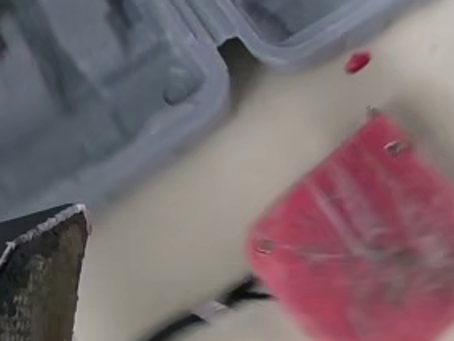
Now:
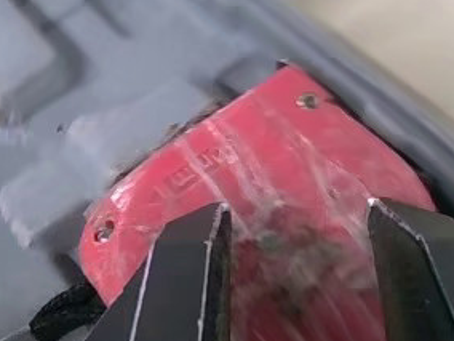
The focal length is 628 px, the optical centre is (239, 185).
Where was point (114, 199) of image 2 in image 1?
moved
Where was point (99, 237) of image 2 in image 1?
moved
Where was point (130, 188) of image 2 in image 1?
moved
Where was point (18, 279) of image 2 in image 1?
out of view
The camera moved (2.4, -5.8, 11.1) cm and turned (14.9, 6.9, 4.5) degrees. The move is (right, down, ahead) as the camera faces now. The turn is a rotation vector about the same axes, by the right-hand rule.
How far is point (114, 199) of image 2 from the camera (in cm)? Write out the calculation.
In image 1: it moved, so can't triangulate
Depth by eye: about 11.5 cm
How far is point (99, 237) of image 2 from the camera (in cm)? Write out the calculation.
In image 1: it moved, so can't triangulate
Depth by eye: about 11.2 cm
